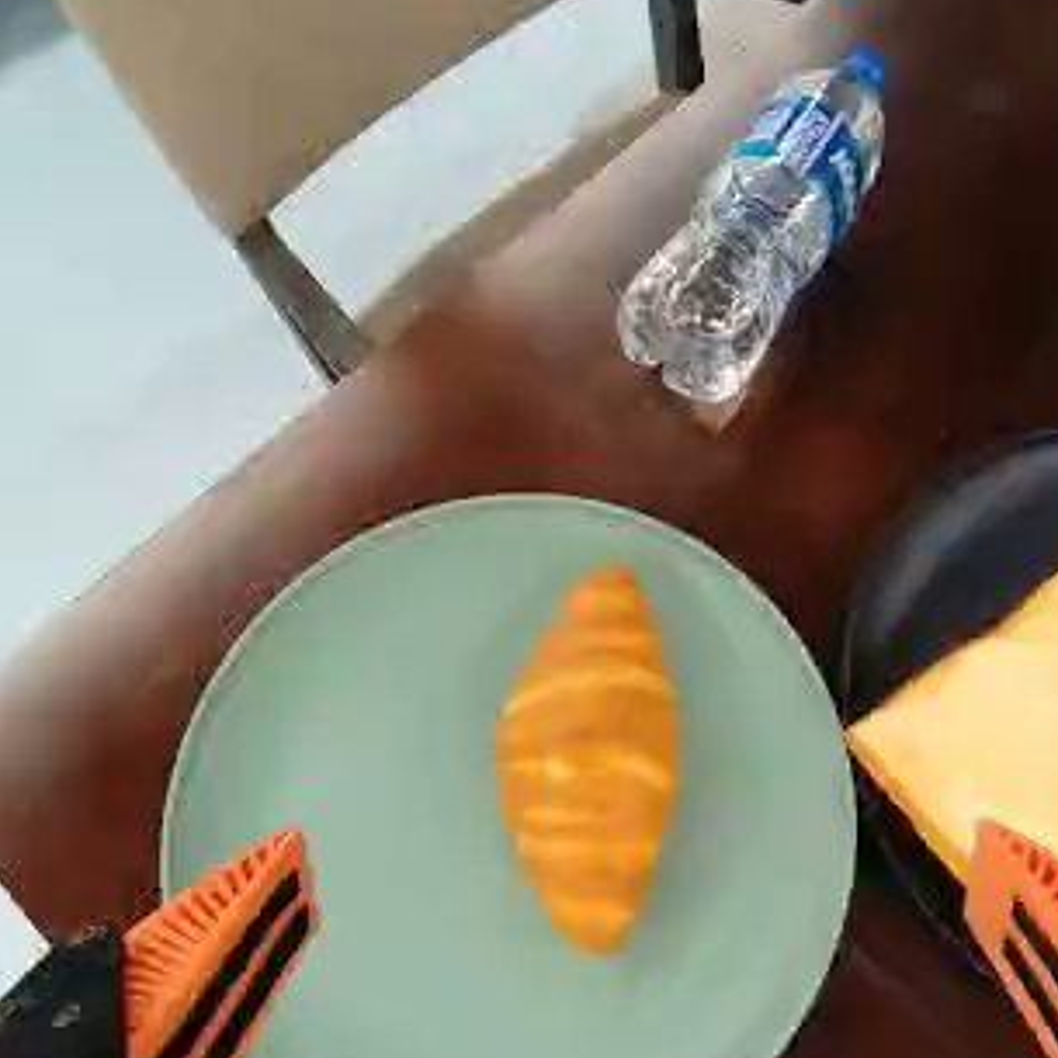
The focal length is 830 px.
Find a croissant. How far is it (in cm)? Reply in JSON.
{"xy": [587, 716], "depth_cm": 29.4}
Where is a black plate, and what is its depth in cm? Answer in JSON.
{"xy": [1004, 522], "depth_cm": 35.7}
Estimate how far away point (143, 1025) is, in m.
0.12
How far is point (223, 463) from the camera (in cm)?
118.7
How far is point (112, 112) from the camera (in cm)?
140.1
